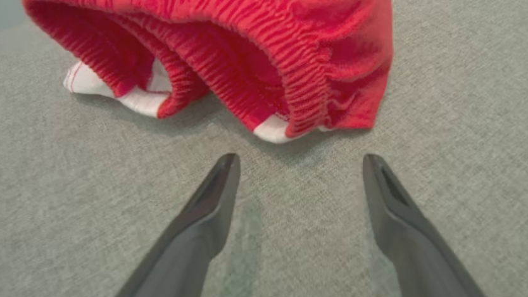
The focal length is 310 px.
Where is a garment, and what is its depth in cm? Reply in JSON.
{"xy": [254, 6], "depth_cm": 9.8}
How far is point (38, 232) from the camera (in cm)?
12.2
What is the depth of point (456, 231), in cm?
11.3
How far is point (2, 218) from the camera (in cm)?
12.7
